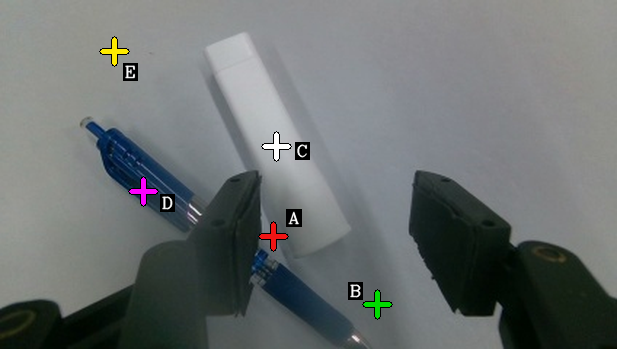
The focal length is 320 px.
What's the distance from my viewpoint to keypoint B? 13.5 centimetres
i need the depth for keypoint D 12.4 centimetres
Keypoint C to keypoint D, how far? 5.6 centimetres
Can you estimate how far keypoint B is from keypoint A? 5.3 centimetres
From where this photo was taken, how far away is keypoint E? 13.9 centimetres
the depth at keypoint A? 13.5 centimetres
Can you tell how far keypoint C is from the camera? 12.9 centimetres
